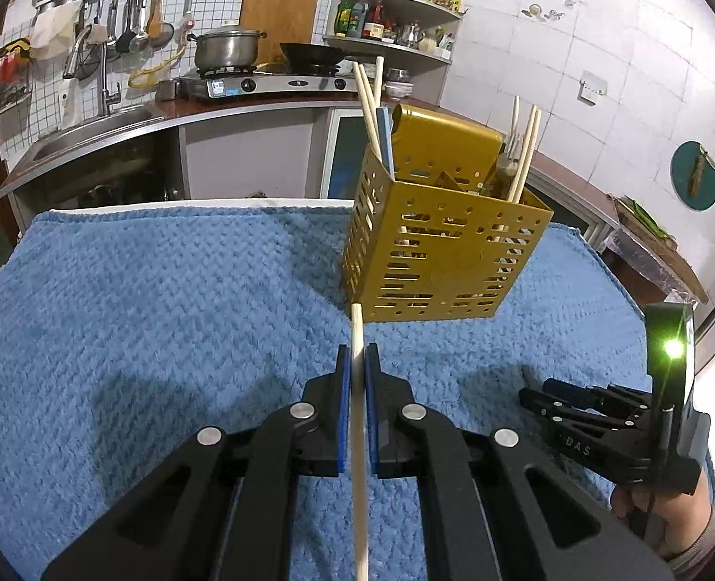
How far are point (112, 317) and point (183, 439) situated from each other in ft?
0.43

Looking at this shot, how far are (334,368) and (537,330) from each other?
9.08 inches

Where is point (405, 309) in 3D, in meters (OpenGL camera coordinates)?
(0.041, -0.017, -0.254)

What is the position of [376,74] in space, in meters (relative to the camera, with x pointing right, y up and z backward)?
(0.015, 0.172, -0.192)

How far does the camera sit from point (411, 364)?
0.23 m

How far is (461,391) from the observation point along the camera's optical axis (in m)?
0.22

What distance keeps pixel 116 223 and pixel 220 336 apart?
0.24 metres

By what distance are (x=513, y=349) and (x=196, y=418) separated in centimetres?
28.0

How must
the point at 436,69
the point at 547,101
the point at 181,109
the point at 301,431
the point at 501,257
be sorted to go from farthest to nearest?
the point at 436,69
the point at 547,101
the point at 181,109
the point at 501,257
the point at 301,431

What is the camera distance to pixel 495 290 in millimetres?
259

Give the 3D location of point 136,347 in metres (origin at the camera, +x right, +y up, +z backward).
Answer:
(-0.174, -0.047, -0.185)

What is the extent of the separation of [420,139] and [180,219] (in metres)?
0.28

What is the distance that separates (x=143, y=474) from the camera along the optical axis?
0.407ft

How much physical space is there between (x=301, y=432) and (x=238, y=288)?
0.671 ft

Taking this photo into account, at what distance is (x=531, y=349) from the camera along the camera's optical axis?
267 millimetres

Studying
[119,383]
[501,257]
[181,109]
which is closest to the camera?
[119,383]

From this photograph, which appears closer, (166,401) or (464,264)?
(166,401)

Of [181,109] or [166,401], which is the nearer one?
[166,401]

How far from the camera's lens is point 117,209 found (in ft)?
0.97

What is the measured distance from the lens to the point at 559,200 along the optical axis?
846 mm

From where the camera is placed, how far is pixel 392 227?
0.624 feet

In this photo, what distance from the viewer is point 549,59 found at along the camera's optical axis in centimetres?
92.9

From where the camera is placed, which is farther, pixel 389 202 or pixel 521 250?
pixel 521 250
